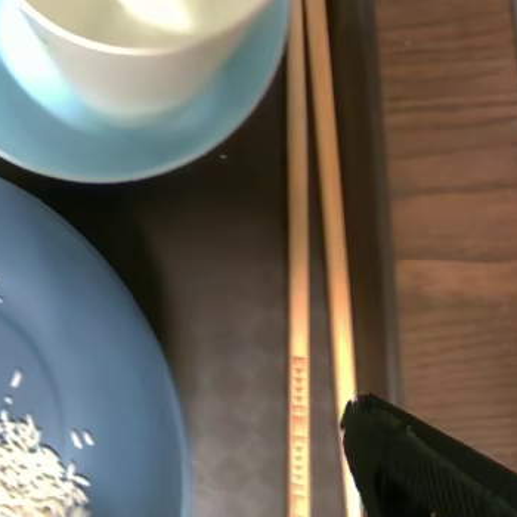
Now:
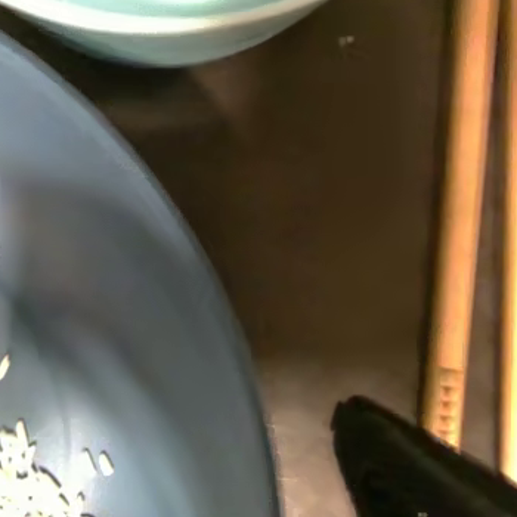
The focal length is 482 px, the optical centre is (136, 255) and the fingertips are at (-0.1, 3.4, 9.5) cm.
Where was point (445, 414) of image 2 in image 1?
[298, 386]
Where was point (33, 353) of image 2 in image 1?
[37, 368]
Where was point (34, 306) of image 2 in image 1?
[36, 337]
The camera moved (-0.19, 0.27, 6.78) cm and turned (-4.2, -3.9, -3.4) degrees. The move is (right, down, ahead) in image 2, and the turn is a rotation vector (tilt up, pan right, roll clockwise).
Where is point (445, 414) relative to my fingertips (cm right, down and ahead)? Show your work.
In image 1: (298, 386)
Lens distortion: small
Corrected for the turn = (298, 386) rotated by (4.2, 3.9, 3.4) degrees = (325, 362)
Disparity in x = 325 - 445 = -120 px
Pixels from centre = 325 - 136 = 189 px
Depth = (focal length × move right - pixels from centre × move ahead) / disparity = (482 × (-0.19) - 189 × 6.78) / (-120) = (-91.58 - 1281.42) / (-120) = -1373 / (-120) = 11.4 cm
Right of the camera = (x - centre x) × depth / focal length = (445 - 136) × 11.4 / 482 = 7.3 cm
Down from the camera = (y - centre y) × depth / focal length = (414 - 255) × 11.4 / 482 = 3.8 cm
From the fingertips = (right, down, depth) - fingertips = (7.3, 3.8, 11.4) - (-0.1, 3.4, 9.5) = (7.4, 0.4, 1.9) cm
Between the fingers? no
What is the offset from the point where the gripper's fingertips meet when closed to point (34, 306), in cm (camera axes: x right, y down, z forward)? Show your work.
In image 1: (36, 337)
Lens distortion: small
Corrected for the turn = (36, 337) rotated by (4.2, 3.9, 3.4) degrees = (67, 295)
Disparity in x = 67 - 34 = 33 px
Pixels from centre = 67 - 136 = -69 px
Depth = (focal length × move right - pixels from centre × move ahead) / disparity = (482 × (-0.19) - (-69) × 6.78) / 33 = (-91.58 - (-467.82)) / 33 = 376.24 / 33 = 11.4 cm
Right of the camera = (x - centre x) × depth / focal length = (34 - 136) × 11.4 / 482 = -2.4 cm
Down from the camera = (y - centre y) × depth / focal length = (306 - 255) × 11.4 / 482 = 1.2 cm
From the fingertips = (right, down, depth) - fingertips = (-2.4, 1.2, 11.4) - (-0.1, 3.4, 9.5) = (-2.3, -2.2, 1.9) cm
Between the fingers? no
